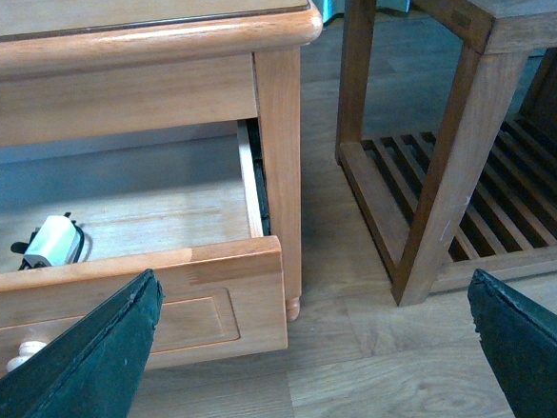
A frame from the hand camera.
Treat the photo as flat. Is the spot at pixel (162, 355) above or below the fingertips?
below
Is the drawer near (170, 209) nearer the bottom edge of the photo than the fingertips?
no
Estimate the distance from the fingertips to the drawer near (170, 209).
338 mm
